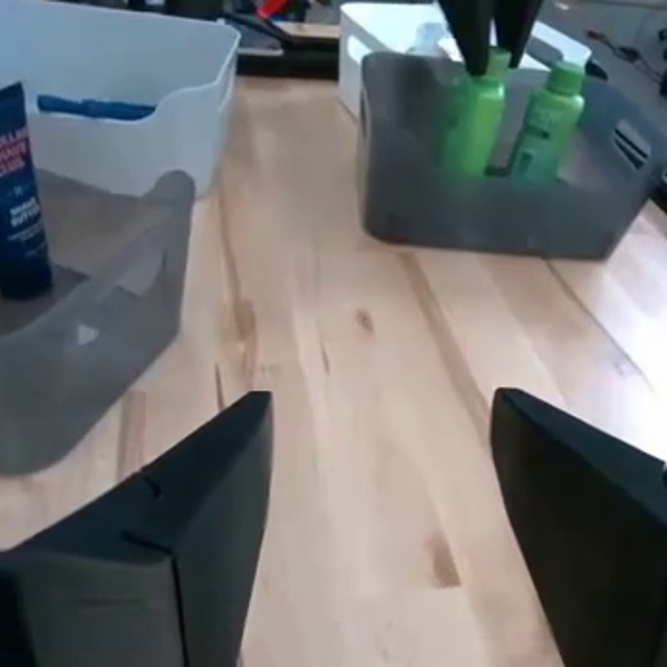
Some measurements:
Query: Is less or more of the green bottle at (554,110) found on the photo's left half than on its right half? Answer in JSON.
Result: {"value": "less"}
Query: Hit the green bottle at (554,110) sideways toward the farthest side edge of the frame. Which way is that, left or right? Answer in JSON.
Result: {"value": "left"}
